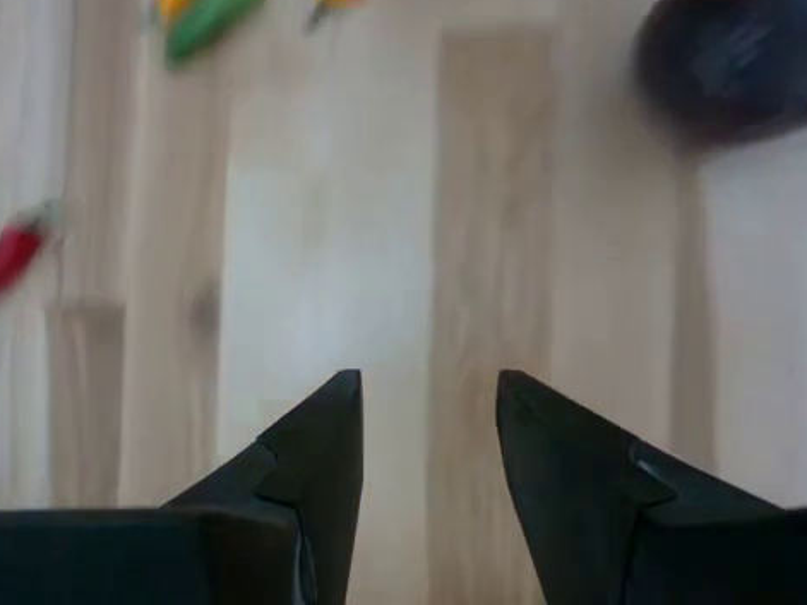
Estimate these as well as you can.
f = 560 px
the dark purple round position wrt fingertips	right by 9.7 centimeters, up by 6.7 centimeters, forward by 7.3 centimeters
